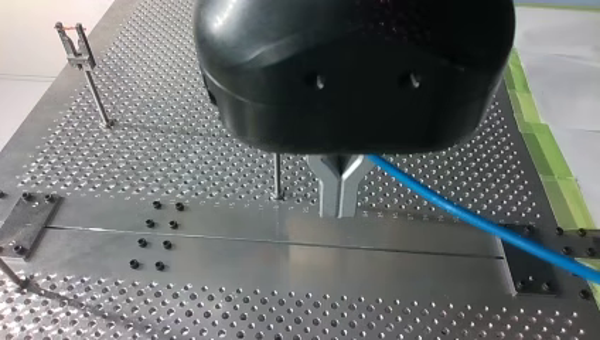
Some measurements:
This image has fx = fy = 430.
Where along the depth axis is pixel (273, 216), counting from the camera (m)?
about 0.568 m
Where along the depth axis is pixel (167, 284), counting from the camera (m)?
about 0.498 m
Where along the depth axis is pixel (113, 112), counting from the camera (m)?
about 0.699 m
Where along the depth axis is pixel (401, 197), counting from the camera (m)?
about 0.596 m
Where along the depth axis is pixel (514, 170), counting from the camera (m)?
about 0.637 m
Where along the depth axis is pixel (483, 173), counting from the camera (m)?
about 0.630 m
